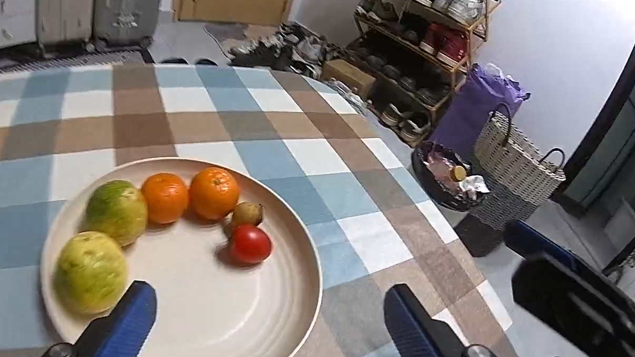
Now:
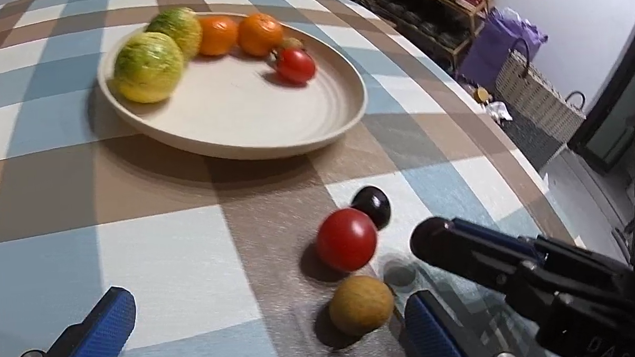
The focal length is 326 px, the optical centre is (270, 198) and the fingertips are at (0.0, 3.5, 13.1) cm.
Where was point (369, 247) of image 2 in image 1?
out of view
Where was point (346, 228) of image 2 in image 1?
out of view
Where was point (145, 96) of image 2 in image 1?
[89, 311]
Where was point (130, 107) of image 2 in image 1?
[74, 320]
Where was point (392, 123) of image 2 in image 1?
[351, 295]
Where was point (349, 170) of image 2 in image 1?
out of view
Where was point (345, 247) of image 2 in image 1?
out of view
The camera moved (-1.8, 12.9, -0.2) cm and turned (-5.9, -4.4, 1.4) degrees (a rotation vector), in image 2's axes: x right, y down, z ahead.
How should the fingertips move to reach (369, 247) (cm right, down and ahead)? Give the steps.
Match in image 1: out of view, so can't triangulate
Depth by eye ~ 16.0 cm
Right of the camera ~ 5.0 cm
Down from the camera ~ 2.5 cm
From the fingertips = (right, down, depth) - fingertips = (5.0, 2.5, 16.0) - (0.0, 3.5, 13.1) = (5.0, -1.0, 2.9) cm
Would closing now pinch that exact spot? no
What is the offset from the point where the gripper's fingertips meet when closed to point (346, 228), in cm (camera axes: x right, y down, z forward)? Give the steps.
Match in image 1: out of view, so can't triangulate
Depth by eye ~ 15.9 cm
Right of the camera = (x - centre x) * depth / focal length = (346 - 270) * 15.9 / 326 = 3.7 cm
Down from the camera = (y - centre y) * depth / focal length = (228 - 198) * 15.9 / 326 = 1.5 cm
From the fingertips = (right, down, depth) - fingertips = (3.7, 1.5, 15.9) - (0.0, 3.5, 13.1) = (3.7, -2.0, 2.8) cm
Would closing now pinch that exact spot? no
